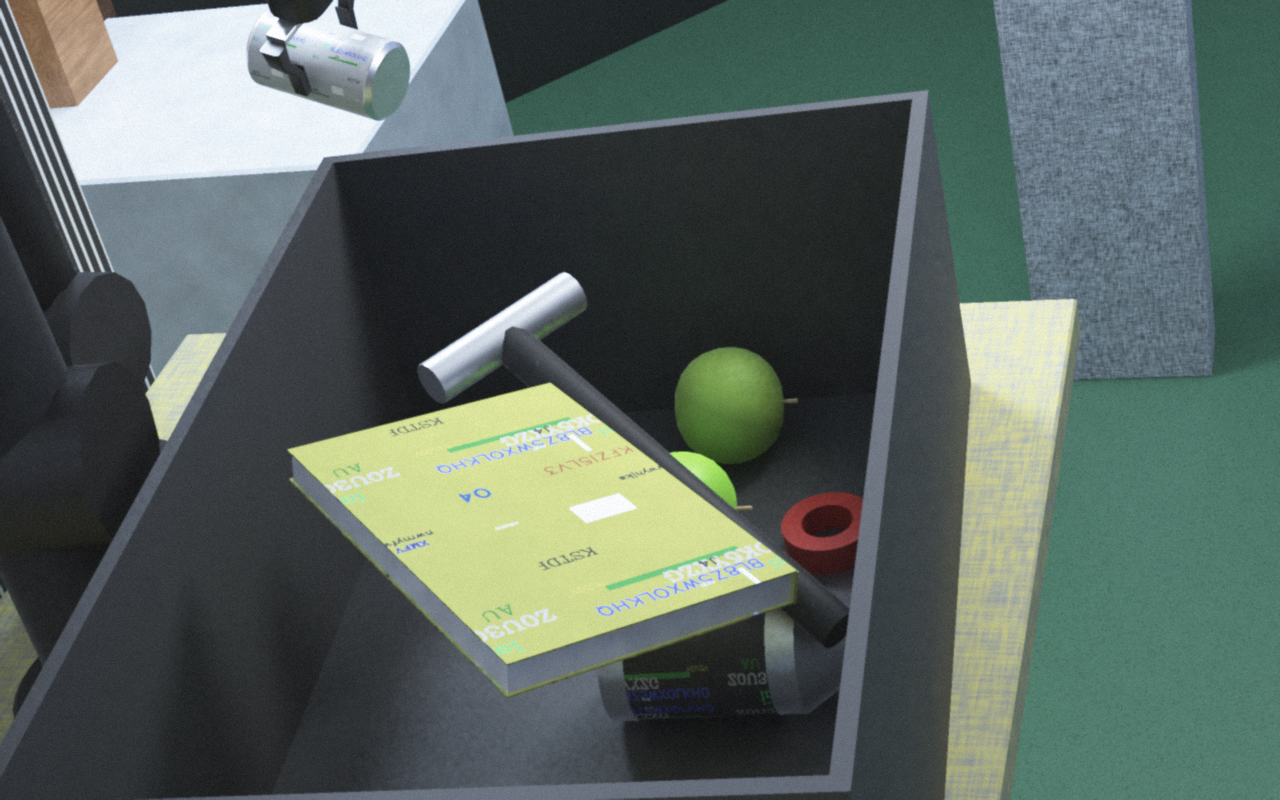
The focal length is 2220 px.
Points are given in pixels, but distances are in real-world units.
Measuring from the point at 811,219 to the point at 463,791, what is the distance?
59.4 centimetres

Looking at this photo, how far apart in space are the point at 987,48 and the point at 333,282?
2.499 meters

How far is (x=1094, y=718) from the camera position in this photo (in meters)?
2.396

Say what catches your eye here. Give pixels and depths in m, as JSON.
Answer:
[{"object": "can", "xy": [337, 67], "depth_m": 1.771}]

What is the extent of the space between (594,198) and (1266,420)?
156.0cm

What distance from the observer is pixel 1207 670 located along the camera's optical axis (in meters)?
2.421

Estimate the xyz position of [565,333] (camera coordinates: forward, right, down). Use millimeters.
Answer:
(1505, -51, -45)

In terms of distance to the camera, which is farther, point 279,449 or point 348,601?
point 348,601

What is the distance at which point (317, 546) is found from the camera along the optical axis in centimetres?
137.9

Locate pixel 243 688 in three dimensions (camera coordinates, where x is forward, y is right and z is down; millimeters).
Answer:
(1259, -225, 164)

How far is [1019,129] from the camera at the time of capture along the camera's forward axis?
2.714 m

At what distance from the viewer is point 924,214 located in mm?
1294

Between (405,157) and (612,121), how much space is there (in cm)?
239.7

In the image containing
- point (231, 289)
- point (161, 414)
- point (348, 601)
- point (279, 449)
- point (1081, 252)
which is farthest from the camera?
point (1081, 252)

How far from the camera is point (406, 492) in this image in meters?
1.166

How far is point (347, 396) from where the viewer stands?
4.747 feet

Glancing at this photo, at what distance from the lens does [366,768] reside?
4.221ft

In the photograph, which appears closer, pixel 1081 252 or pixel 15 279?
pixel 15 279
